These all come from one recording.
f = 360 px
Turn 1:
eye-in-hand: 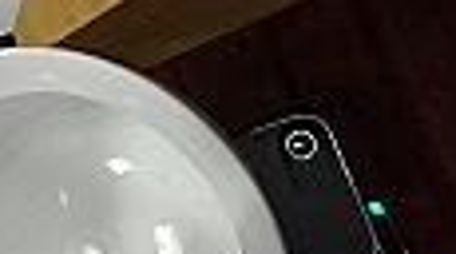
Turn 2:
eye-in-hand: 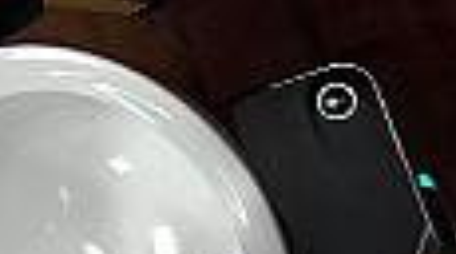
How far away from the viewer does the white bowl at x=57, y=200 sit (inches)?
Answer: 6.4 inches
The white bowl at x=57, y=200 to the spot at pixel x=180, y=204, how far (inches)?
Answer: 2.4 inches
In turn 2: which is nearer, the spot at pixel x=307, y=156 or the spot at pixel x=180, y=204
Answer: The spot at pixel x=180, y=204
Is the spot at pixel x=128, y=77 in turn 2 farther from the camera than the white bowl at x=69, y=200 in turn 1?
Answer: Nope
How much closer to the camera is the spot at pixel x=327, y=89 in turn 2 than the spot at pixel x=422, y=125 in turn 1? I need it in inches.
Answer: 12.4 inches
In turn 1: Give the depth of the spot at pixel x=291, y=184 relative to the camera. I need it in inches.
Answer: 26.4 inches
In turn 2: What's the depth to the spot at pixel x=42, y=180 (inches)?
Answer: 6.3 inches
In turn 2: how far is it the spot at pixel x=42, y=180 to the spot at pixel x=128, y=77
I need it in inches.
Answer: 3.3 inches
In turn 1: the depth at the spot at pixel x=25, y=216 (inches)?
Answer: 6.7 inches
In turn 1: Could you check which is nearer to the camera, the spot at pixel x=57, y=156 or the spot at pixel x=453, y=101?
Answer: The spot at pixel x=57, y=156
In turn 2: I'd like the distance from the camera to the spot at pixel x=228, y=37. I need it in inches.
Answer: 35.2 inches
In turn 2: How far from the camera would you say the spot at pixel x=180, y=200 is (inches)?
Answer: 5.8 inches
